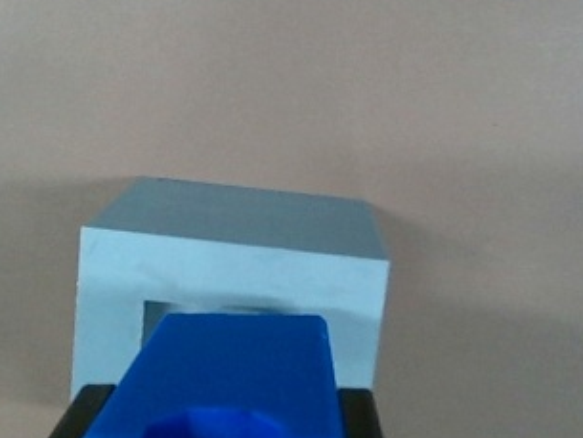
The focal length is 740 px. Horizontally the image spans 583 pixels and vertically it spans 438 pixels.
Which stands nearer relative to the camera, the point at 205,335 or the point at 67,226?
the point at 205,335

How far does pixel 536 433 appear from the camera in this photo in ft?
1.029

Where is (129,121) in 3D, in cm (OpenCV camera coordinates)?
(-6.3, -3.8, 28.1)

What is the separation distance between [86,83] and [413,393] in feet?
0.591

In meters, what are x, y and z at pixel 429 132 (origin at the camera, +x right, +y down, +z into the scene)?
(0.053, -0.033, 0.283)

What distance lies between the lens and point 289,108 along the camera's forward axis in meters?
0.280

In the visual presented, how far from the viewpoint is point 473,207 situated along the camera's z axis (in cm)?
29.0

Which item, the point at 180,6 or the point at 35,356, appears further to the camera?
the point at 35,356

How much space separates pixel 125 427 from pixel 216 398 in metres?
0.020

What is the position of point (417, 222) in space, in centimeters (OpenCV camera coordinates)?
(4.9, 0.1, 29.1)

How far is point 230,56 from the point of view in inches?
10.82

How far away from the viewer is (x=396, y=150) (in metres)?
0.284

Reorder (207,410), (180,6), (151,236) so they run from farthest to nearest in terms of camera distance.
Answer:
(180,6)
(151,236)
(207,410)

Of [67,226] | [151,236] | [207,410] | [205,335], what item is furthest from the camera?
[67,226]

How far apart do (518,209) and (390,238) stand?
0.168ft

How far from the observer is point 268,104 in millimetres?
279

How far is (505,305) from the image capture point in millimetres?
300

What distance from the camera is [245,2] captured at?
27.0cm

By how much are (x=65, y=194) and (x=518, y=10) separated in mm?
187

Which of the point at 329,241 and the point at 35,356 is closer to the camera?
the point at 329,241

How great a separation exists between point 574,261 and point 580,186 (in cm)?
3.0

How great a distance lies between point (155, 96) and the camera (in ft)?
0.913
